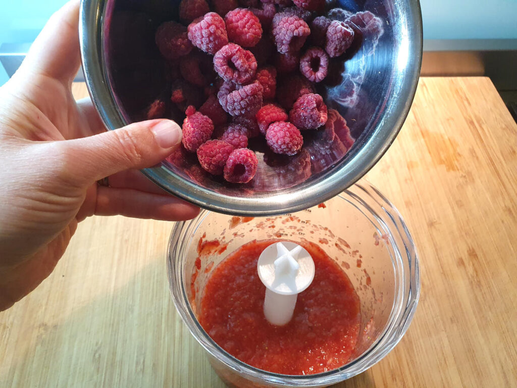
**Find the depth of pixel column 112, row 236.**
14.8 inches

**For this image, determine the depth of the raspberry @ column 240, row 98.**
11.3 inches

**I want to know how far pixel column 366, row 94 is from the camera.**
10.9 inches

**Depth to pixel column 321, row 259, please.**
14.4 inches

